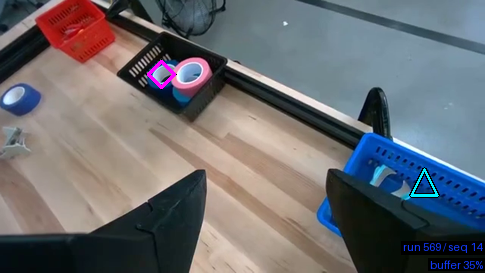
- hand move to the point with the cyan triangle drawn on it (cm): 18.0 to the right, then 8.2 down, then 13.1 forward
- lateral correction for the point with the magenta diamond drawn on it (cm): 16.1 to the left
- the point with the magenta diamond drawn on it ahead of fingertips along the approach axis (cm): 34.5
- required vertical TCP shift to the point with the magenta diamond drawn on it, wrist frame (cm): 0.6 up
